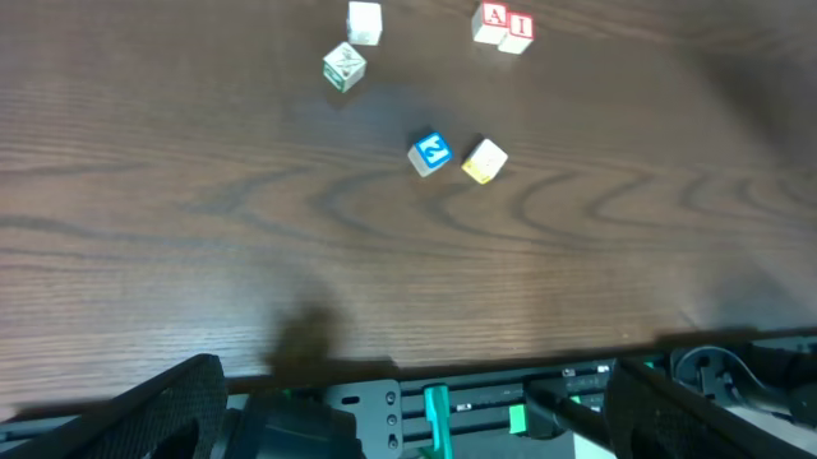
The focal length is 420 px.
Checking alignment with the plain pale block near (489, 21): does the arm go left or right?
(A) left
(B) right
(B)
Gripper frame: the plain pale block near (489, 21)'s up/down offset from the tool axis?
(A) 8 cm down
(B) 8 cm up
(B)
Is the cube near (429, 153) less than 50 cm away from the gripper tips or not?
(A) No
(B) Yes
(B)
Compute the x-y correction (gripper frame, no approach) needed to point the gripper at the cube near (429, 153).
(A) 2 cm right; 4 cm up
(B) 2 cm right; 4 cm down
(B)
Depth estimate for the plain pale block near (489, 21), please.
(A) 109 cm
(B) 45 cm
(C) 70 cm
(B)
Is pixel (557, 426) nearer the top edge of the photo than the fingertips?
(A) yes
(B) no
(B)
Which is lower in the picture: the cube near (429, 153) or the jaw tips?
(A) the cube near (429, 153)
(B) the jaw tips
(B)
